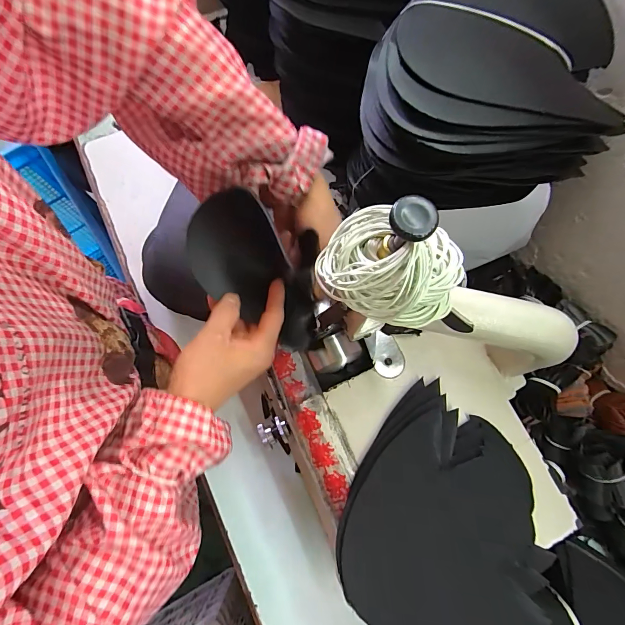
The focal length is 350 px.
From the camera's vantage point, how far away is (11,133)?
0.855 feet

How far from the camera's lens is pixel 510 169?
0.952 ft

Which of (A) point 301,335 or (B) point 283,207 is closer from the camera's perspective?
(B) point 283,207

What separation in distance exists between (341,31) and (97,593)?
22.04 inches

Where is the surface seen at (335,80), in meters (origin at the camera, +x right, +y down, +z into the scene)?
(0.030, -0.308, 0.460)

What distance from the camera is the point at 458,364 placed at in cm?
37.5

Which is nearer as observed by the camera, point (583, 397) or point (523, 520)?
point (523, 520)

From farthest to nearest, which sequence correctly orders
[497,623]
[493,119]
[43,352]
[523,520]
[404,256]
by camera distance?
[523,520]
[497,623]
[493,119]
[43,352]
[404,256]

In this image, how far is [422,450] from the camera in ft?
1.118

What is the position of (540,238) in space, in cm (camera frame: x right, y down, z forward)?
(32.0, -10.5, 48.8)

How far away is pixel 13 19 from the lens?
0.670 feet

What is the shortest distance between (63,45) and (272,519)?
1.693ft

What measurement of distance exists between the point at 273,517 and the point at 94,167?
0.605m

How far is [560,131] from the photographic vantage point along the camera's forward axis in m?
0.261

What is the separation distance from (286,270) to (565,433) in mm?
407

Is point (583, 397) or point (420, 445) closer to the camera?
point (420, 445)

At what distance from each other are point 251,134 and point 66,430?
0.260m

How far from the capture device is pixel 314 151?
0.956ft

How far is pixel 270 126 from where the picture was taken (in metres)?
0.287

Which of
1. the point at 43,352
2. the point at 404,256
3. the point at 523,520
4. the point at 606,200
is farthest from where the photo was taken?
the point at 606,200

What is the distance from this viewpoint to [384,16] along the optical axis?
39.3 centimetres

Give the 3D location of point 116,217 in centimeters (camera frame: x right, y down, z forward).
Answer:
(-31.3, -15.1, 55.5)

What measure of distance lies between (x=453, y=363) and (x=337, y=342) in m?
0.126
